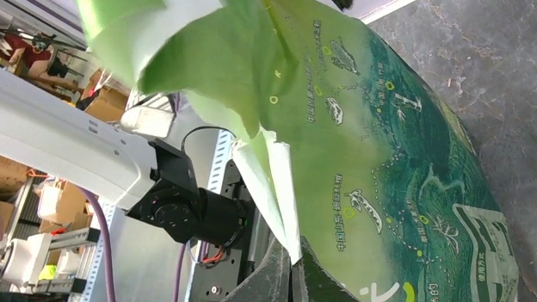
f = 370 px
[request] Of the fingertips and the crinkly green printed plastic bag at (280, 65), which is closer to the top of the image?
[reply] The crinkly green printed plastic bag at (280, 65) is closer to the top edge than the fingertips.
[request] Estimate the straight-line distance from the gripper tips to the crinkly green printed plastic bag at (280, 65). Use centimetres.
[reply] About 8.2 centimetres from the crinkly green printed plastic bag at (280, 65).
